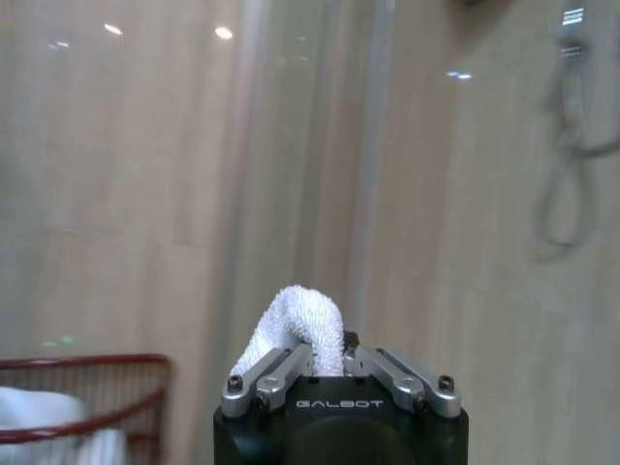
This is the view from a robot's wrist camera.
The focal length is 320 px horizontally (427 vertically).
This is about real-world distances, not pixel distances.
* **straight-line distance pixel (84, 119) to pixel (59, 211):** 13.4 cm.
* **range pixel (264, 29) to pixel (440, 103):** 56.8 cm.
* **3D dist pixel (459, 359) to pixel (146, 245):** 82.3 cm.
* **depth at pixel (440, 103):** 96.1 cm.
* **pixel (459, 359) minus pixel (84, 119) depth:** 30.4 cm.
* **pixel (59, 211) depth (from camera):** 56.3 cm.
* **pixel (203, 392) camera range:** 63.1 cm.
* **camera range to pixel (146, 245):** 62.4 cm.
